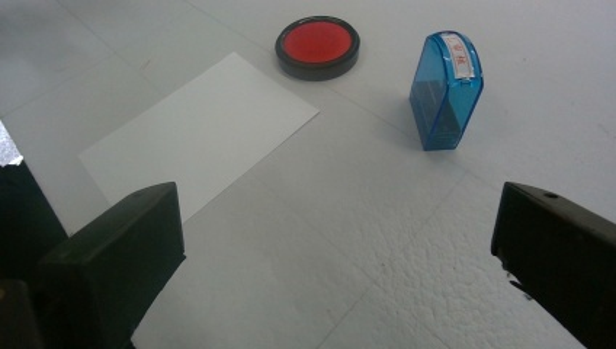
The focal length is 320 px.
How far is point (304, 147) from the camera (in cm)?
21.7
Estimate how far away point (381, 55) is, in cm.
25.9
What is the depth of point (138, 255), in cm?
7.0
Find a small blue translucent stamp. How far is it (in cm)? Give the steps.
Position in the image: (443, 90)
Opposite edges: (427, 149), (462, 35)
Span in the image = √((462 - 427)² + (149 - 35)²) = 119 px
True span ≈ 6.8 cm
Depth = focal length · true span / span in the image = 320 · 6.8 / 119 = 18.3 cm
